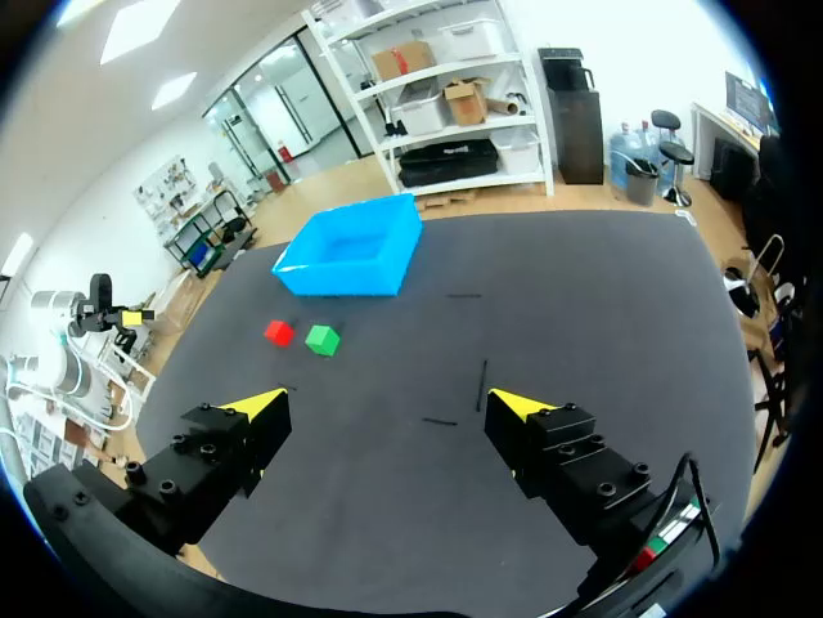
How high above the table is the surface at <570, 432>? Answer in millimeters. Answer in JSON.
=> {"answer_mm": 178}
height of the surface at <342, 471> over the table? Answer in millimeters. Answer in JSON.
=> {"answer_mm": 0}
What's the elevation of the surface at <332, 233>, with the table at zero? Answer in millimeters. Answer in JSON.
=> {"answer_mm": 28}
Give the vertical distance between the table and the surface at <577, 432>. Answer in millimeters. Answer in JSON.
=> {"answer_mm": 177}
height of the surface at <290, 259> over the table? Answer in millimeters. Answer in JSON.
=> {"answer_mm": 61}
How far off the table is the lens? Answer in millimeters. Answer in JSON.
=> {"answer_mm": 267}
